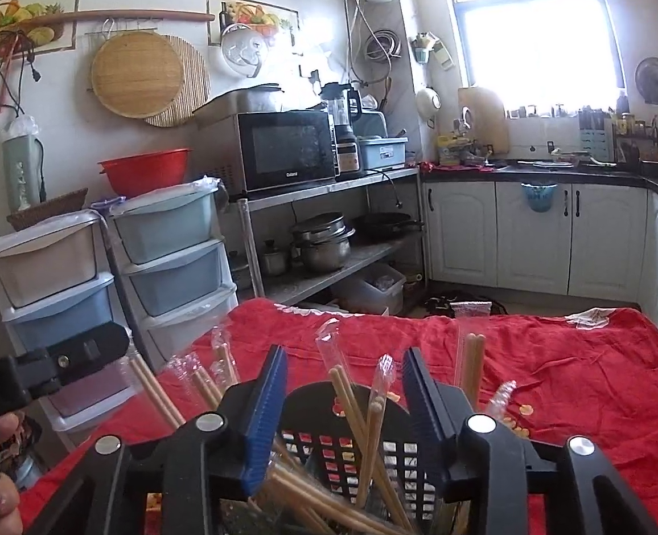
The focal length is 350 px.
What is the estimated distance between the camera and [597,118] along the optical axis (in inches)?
58.83

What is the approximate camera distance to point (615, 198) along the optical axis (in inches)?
47.51

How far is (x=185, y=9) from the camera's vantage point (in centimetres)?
108.7

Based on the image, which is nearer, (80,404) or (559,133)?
(80,404)

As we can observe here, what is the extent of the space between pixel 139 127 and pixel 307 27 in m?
1.130

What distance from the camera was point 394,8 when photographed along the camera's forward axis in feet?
5.904

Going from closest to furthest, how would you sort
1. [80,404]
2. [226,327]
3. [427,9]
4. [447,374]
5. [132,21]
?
[447,374]
[226,327]
[80,404]
[132,21]
[427,9]

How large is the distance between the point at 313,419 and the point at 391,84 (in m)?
2.238

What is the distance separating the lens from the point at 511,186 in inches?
60.93

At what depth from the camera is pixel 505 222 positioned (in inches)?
64.21

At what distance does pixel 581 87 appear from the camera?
1.555 metres

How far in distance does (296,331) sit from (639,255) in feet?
5.445

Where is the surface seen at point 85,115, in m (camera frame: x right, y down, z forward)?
(-0.837, -0.517, 0.895)

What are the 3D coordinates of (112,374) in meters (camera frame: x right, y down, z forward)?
(-0.599, 0.290, 0.798)

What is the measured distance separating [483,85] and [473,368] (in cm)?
236.3

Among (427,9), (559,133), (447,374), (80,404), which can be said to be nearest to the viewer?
(447,374)

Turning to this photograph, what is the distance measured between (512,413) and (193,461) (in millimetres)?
373

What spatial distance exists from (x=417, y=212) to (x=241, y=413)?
6.401 feet

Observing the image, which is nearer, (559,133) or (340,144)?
(340,144)

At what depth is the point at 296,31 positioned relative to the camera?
1551 millimetres

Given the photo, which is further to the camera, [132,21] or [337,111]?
[337,111]

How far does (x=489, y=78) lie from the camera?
1951 mm

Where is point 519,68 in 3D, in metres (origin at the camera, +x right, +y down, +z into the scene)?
(1.248, -1.328, 1.788)
